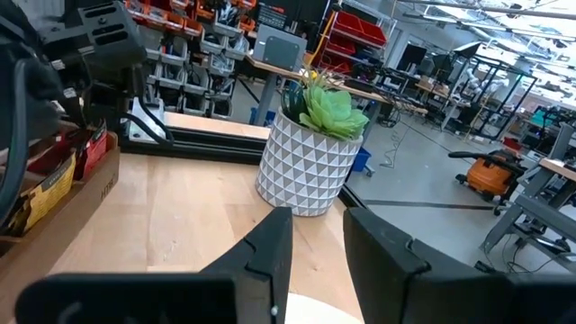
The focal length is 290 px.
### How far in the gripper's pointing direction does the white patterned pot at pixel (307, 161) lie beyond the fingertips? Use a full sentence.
Counting only the direction the gripper points, the white patterned pot at pixel (307, 161) is ahead of the jaw tips by 255 mm.

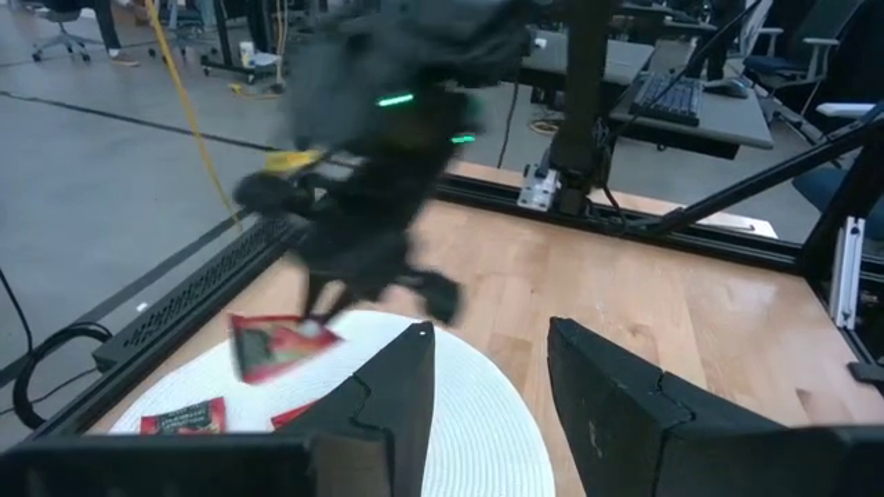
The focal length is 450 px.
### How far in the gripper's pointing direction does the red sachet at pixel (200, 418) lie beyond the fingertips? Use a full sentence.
Counting only the direction the gripper points, the red sachet at pixel (200, 418) is ahead of the jaw tips by 212 mm.

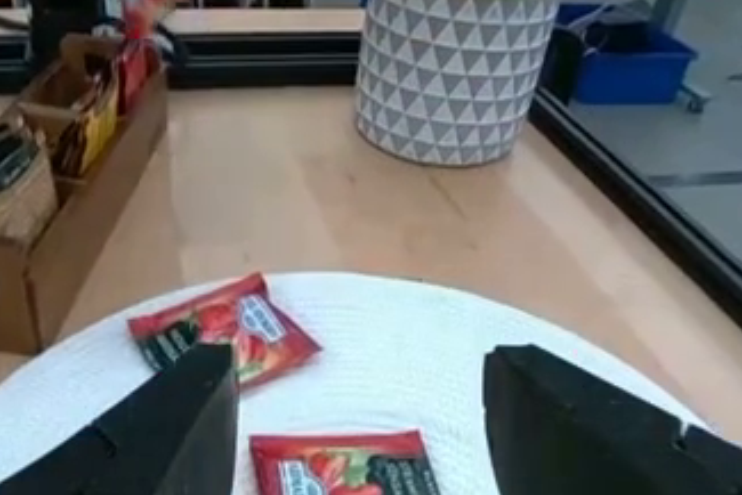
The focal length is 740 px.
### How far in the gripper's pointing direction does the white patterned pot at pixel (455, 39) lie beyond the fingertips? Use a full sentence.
Counting only the direction the gripper points, the white patterned pot at pixel (455, 39) is ahead of the jaw tips by 386 mm.

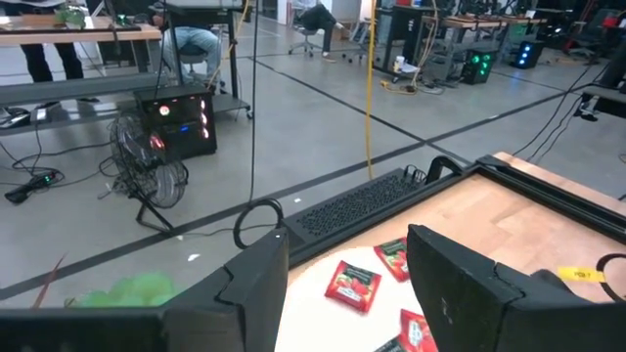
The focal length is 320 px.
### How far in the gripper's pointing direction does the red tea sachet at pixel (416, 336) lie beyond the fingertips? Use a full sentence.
Counting only the direction the gripper points, the red tea sachet at pixel (416, 336) is ahead of the jaw tips by 201 mm.

